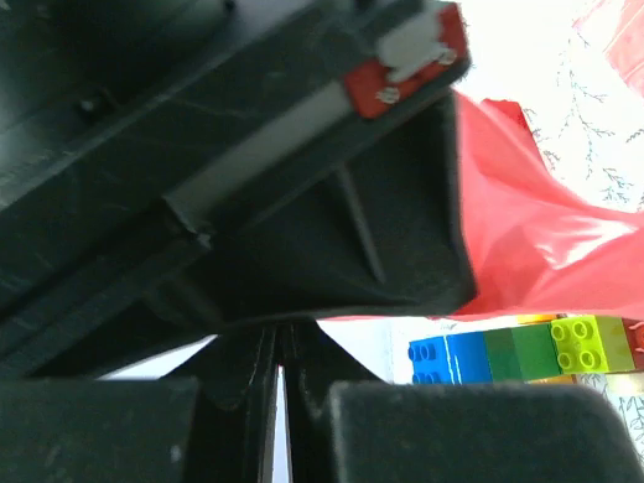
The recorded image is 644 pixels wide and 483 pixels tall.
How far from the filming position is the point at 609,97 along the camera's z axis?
31.7 centimetres

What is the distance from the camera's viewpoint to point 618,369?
0.897ft

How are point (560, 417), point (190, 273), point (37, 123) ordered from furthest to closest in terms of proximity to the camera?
point (190, 273), point (37, 123), point (560, 417)

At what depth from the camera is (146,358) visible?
3.50 inches

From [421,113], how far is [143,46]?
5.0cm

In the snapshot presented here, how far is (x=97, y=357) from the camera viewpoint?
8.5 centimetres

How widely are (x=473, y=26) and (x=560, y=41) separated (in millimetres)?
106

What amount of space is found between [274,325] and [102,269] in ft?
0.142

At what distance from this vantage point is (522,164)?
0.508ft

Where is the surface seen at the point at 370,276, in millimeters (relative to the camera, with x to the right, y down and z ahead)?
(11, 8, 117)

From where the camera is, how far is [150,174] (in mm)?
59

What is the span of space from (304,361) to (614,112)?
31.2 centimetres

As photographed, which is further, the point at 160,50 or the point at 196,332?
the point at 196,332

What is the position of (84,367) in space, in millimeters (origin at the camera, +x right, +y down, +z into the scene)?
(-42, 22, 84)

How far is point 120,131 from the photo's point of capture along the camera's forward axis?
0.180ft

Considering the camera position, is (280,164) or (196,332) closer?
(280,164)

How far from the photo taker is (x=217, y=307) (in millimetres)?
96

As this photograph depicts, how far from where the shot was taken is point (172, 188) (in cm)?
6.1

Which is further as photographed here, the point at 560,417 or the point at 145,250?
the point at 145,250

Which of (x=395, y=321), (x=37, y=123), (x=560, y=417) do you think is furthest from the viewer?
(x=395, y=321)

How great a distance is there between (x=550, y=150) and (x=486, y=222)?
0.249 m

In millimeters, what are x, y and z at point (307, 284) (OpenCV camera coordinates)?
(-3, 9, 109)

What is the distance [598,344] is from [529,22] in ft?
0.806
